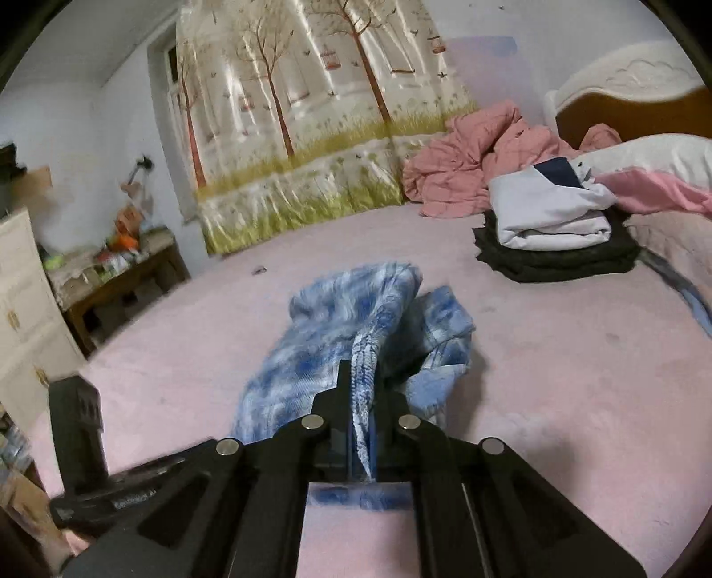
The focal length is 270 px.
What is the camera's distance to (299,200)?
1.344m

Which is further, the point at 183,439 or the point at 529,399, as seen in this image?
the point at 183,439

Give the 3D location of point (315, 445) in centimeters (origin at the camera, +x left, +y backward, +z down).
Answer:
(1.2, -7.3, 4.5)

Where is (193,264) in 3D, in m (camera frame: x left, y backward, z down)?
(1.139, -1.690, -0.225)

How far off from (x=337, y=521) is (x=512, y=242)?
42.1cm

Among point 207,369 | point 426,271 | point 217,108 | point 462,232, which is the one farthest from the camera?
point 217,108

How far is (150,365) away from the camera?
1.613ft

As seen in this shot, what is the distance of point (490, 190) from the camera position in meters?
0.505

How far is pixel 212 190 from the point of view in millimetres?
1269

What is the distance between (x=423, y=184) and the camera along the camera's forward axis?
103.8cm

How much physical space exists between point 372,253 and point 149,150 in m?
1.873

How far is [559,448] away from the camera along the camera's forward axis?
0.143 meters

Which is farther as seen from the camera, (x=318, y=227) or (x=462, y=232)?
(x=318, y=227)

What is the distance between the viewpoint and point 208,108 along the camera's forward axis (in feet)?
3.472

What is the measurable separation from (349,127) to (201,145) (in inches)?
32.78

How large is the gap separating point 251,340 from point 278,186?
3.588 ft

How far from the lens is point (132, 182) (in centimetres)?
129.2

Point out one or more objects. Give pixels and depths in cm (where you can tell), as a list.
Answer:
- crumpled pink quilt (481, 165): 79.0 cm
- cluttered wooden table (118, 279)
- white cabinet (27, 320)
- headboard (623, 89)
